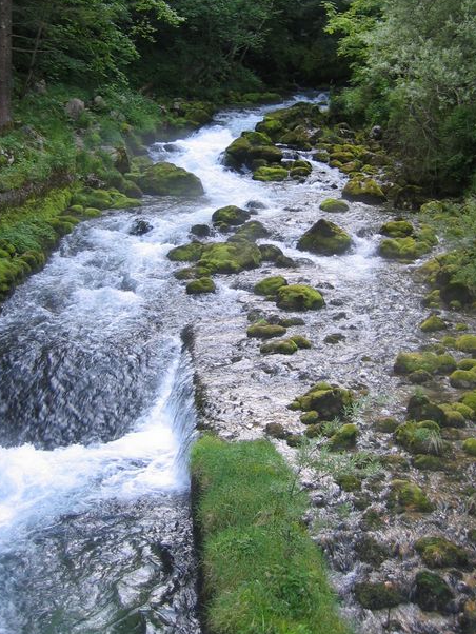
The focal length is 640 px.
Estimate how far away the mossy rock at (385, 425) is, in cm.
759.0
